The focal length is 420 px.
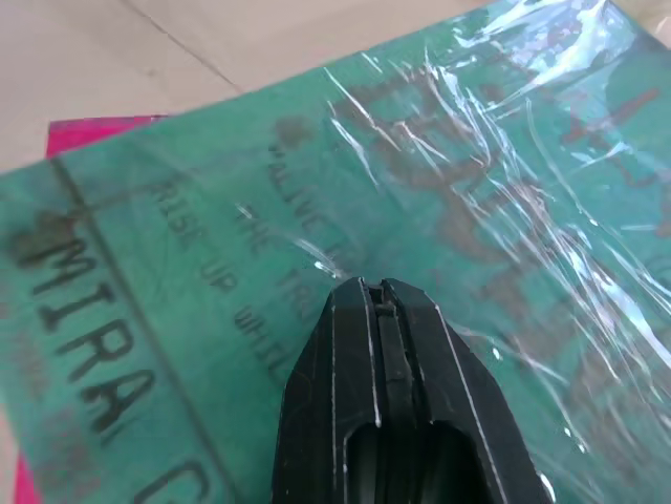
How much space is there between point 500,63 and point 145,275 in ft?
0.45

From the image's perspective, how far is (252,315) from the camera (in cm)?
9.8

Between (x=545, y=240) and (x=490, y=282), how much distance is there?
2.4cm

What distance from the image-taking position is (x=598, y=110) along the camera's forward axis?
0.14 metres

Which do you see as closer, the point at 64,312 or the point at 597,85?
the point at 64,312

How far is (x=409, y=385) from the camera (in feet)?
0.21

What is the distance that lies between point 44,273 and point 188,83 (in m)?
0.09

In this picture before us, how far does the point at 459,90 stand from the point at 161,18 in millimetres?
123

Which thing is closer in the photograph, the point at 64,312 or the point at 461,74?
the point at 64,312

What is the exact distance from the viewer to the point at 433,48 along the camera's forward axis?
153 mm

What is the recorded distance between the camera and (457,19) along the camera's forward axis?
16.8 centimetres

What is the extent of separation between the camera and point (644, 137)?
143mm

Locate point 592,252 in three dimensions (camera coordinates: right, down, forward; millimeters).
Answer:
(77, 0, 120)

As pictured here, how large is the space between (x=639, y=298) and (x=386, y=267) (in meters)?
0.07

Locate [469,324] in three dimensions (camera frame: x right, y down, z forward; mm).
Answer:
(36, 19, 106)

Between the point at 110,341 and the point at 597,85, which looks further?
the point at 597,85

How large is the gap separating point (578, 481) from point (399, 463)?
6.0 cm

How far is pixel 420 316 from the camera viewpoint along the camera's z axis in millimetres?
73

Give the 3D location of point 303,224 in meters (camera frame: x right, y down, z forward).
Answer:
(-0.007, -0.007, 0.111)

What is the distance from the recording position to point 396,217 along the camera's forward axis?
0.380 feet

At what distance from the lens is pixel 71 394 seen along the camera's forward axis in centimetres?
8.3
